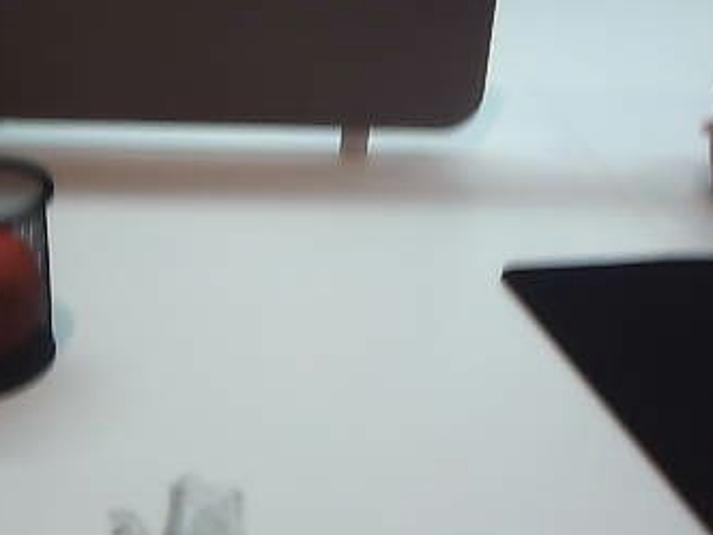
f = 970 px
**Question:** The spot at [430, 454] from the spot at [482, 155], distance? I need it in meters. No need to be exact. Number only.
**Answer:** 0.43

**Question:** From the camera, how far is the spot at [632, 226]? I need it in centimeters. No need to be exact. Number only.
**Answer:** 75

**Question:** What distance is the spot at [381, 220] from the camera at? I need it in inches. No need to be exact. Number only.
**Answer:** 29

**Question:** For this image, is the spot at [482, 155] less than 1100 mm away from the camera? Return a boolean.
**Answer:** true

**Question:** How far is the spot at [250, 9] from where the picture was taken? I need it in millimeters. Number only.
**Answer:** 757

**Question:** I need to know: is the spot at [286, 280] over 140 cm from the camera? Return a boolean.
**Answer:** false

